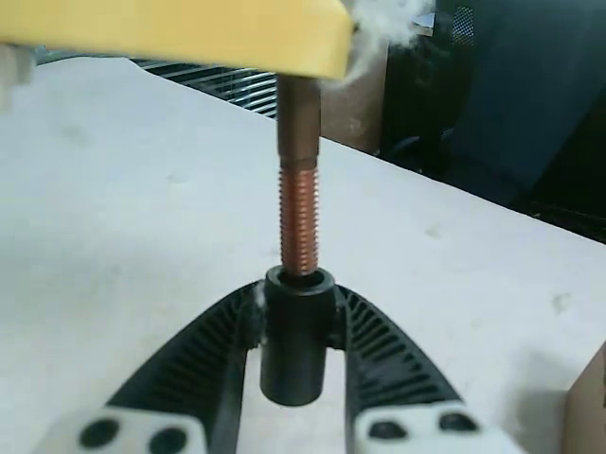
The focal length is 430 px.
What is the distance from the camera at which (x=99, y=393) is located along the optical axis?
21.9 cm

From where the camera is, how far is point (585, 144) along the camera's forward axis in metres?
0.585

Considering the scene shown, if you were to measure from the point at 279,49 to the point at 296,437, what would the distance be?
189 mm

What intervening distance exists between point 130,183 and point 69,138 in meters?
0.107

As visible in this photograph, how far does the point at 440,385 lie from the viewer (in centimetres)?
8.7

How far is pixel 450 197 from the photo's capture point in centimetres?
41.9

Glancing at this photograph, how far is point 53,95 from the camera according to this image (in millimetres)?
502

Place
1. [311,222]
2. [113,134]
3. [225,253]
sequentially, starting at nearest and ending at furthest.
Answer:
[311,222], [225,253], [113,134]

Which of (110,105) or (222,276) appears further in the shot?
(110,105)

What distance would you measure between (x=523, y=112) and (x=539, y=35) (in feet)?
0.320

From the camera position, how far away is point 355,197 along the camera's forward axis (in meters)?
0.398

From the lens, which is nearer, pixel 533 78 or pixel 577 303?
pixel 577 303

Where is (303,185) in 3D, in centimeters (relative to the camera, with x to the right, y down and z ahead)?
(-0.2, -1.1, 10.8)

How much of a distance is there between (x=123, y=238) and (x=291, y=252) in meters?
0.239

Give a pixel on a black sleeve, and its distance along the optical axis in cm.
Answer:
(298, 334), 11.6 cm

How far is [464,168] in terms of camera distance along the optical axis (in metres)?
0.666

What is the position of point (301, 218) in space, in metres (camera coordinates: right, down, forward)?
(-0.002, -0.002, 0.111)

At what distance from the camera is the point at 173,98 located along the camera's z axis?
0.530m
